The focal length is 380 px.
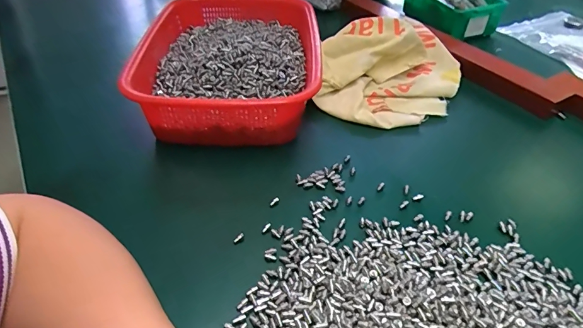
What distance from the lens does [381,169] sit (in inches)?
15.52

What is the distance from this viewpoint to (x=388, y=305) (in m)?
0.272

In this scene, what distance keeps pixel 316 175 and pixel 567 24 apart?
57.8 cm

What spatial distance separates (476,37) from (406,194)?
1.317ft

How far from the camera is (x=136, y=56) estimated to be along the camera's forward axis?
422 millimetres

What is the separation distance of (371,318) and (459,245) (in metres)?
0.110

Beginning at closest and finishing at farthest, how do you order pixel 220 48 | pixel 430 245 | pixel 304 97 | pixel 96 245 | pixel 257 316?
pixel 96 245, pixel 257 316, pixel 430 245, pixel 304 97, pixel 220 48

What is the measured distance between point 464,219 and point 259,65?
0.878ft

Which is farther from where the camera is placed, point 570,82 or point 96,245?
point 570,82

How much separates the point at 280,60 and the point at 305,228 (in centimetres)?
22.1

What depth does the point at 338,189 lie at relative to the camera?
14.66 inches

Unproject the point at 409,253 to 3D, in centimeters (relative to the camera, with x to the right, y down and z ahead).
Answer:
(9.8, 7.4, 31.7)

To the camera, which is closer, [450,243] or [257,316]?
[257,316]

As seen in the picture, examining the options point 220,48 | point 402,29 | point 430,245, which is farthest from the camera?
point 402,29

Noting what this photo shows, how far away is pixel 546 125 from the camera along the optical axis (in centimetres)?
46.1

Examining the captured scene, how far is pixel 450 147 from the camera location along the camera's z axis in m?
0.425

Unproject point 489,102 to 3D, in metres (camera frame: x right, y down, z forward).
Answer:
(0.247, -0.077, 0.487)

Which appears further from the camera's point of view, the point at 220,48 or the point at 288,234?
the point at 220,48

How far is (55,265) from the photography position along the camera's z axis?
225 millimetres

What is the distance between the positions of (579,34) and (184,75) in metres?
0.629

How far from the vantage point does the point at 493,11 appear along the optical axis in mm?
606

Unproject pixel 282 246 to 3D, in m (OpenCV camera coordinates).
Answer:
(-0.008, 0.070, 0.323)

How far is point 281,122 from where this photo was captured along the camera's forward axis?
1.306 ft
